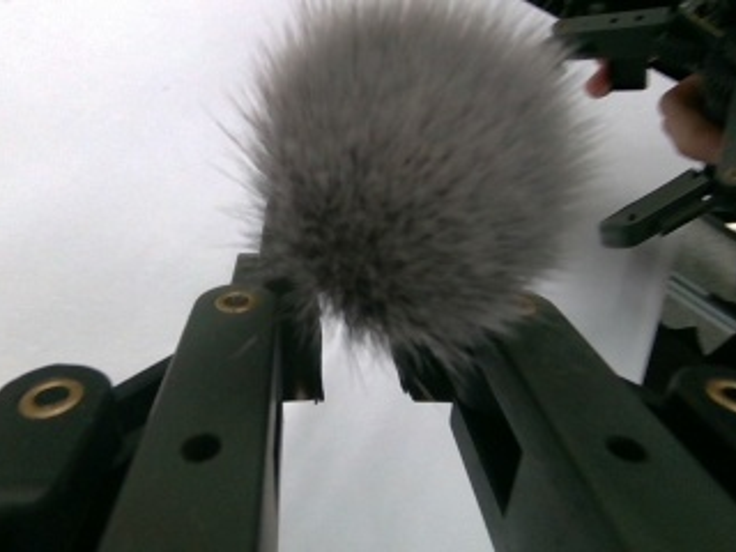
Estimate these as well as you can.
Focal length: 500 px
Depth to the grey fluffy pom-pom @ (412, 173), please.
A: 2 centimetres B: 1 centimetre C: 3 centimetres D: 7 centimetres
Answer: D
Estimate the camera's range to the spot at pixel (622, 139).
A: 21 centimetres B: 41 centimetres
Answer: B
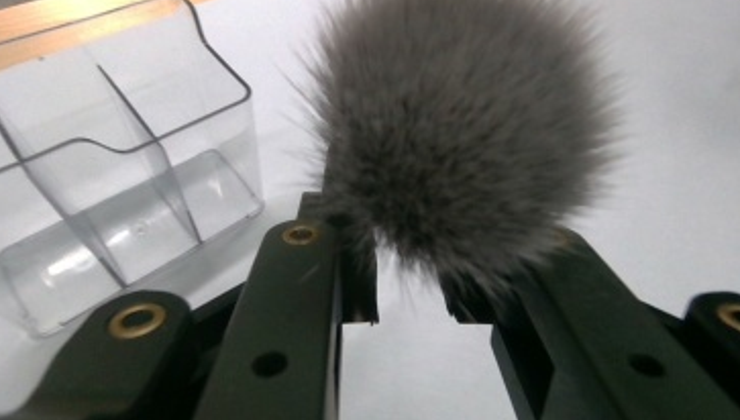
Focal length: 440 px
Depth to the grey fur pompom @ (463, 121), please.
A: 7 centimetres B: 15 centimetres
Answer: A
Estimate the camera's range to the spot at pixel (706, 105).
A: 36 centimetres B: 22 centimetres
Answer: A
